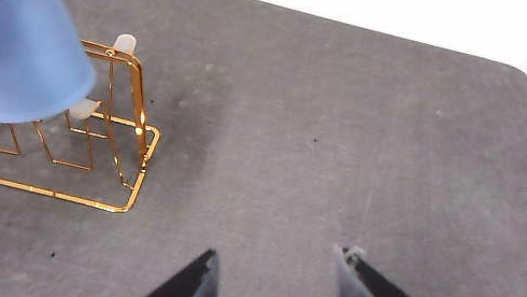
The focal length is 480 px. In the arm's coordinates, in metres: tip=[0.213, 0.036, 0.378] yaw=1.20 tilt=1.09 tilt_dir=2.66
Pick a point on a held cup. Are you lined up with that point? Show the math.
Held cup: pixel (13, 40)
Spot straight below the gripper: below the picture
Gap right in the picture ≈ -0.116 m
Gap up in the picture ≈ 0.117 m
Picture right, in the arm's axes = (cos(yaw), sin(yaw)) = (cos(1.20), sin(1.20)) = (0.362, 0.932)
Picture up, in the arm's axes = (-sin(yaw), cos(yaw)) = (-0.932, 0.362)
Move = gap right · picture right + gap up · picture up = -0.116 · (0.362, 0.932) + 0.117 · (-0.932, 0.362) = (-0.151, -0.066) m
Goal = tip + move = (0.213, 0.036) + (-0.151, -0.066) = (0.062, -0.030) m
Distance to move = √((-0.151)² + (-0.066)²) = 0.165 m
Lined up (within 0.02 m)? 0.165 ≥ 0.02, so no
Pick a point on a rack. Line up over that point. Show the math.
Rack: pixel (128, 203)
Spot straight below the gripper: below the picture
Gap right in the picture ≈ -0.098 m
Gap up in the picture ≈ 0.248 m
Picture right, in the arm's axes = (cos(yaw), sin(yaw)) = (cos(1.20), sin(1.20)) = (0.362, 0.932)
Picture up, in the arm's axes = (-sin(yaw), cos(yaw)) = (-0.932, 0.362)
Move = gap right · picture right + gap up · picture up = -0.098 · (0.362, 0.932) + 0.248 · (-0.932, 0.362) = (-0.267, -0.002) m
Goal = tip + move = (0.213, 0.036) + (-0.267, -0.002) = (-0.054, 0.034) m
Distance to move = √((-0.267)² + (-0.002)²) = 0.267 m
Lined up to begin with (within 0.02 m)? 0.267 ≥ 0.02, so no
